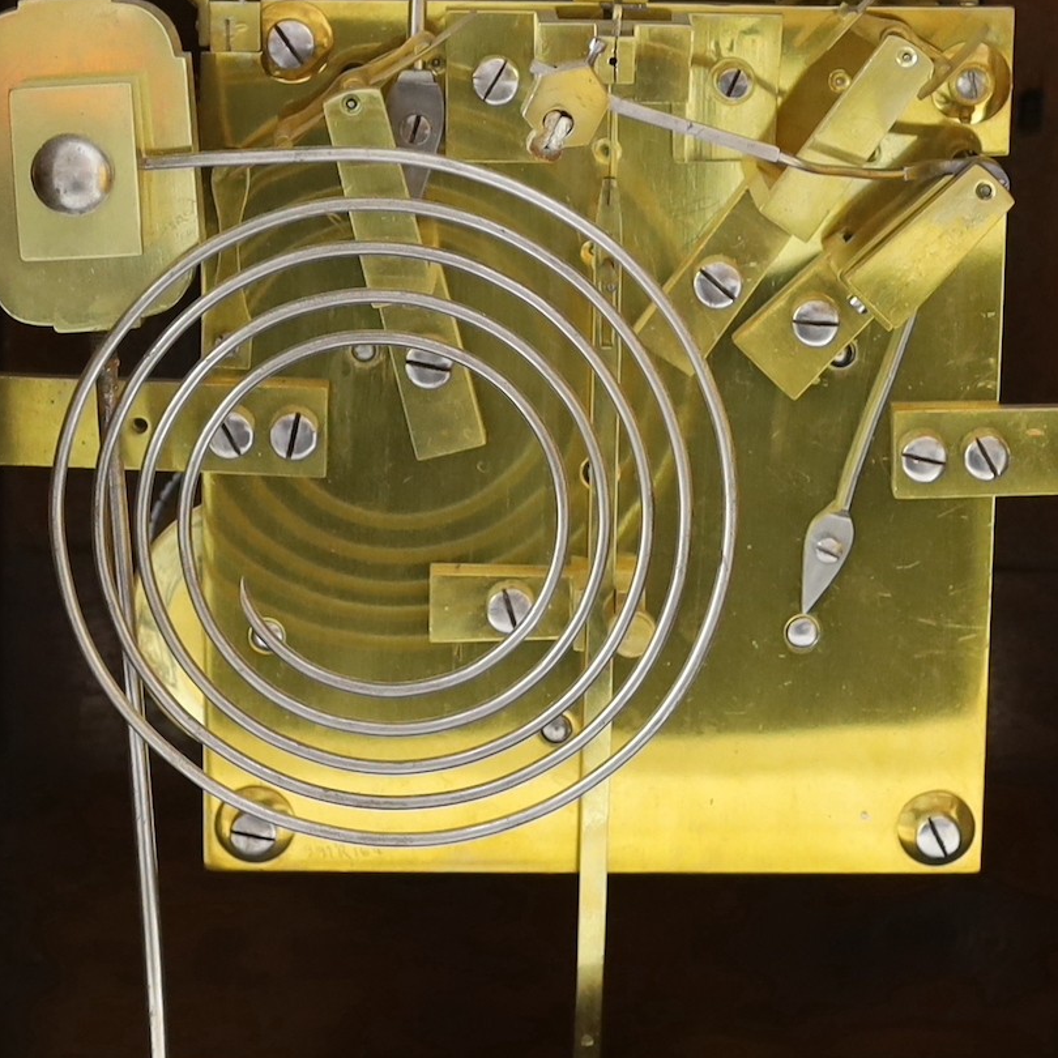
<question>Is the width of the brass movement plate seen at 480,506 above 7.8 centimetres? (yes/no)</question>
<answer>yes</answer>
